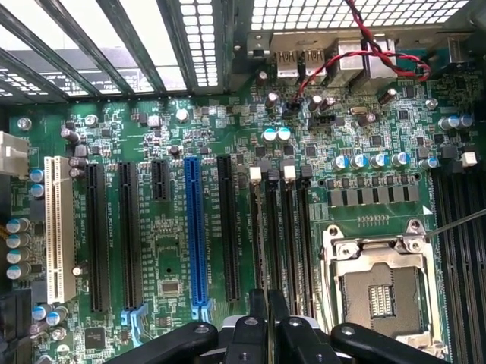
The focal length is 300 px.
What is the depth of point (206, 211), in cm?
19.3
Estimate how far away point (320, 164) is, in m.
0.20
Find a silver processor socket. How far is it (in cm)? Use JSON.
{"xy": [380, 293], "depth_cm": 19.3}
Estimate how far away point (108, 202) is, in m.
0.19
